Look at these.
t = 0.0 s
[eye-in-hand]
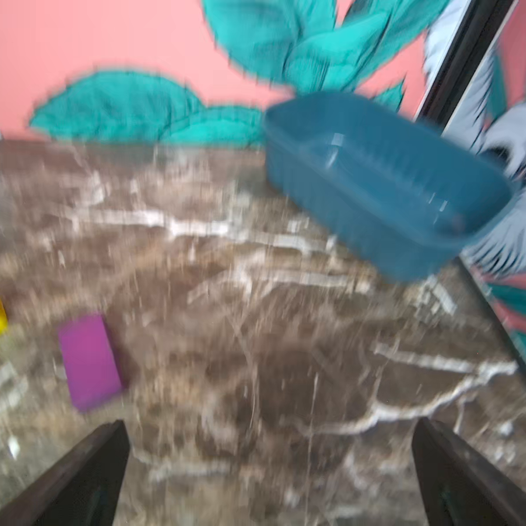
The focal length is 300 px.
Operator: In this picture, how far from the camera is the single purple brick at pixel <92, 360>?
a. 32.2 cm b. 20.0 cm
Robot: b.
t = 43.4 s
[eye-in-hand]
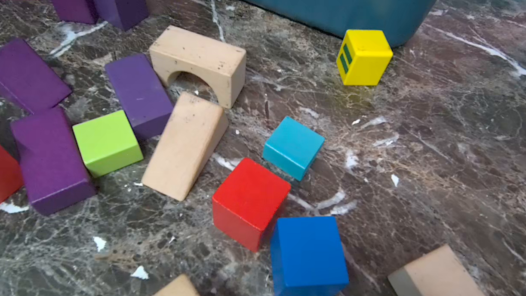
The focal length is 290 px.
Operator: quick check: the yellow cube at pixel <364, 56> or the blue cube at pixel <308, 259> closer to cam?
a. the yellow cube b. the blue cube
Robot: b.
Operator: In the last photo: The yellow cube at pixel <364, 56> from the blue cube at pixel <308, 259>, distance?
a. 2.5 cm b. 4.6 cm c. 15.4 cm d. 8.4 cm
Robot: c.
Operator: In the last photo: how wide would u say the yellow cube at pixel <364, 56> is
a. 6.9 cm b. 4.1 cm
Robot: b.
